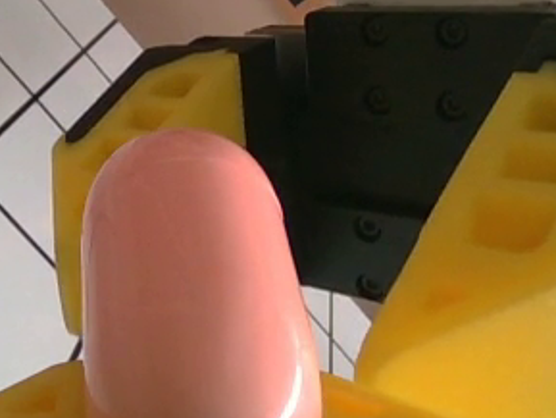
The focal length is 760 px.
The distance between the lens and pixel (451, 64) is 159 millimetres.
In the depth comparison of pixel (33, 81) and pixel (68, 162), the closer one is pixel (68, 162).
Pixel (301, 386) lies at roughly 69 millimetres from the camera.
In the depth comparison of pixel (395, 305) and pixel (535, 2), the closer one is pixel (395, 305).
The z-distance from the camera to pixel (283, 189) is 181 millimetres.
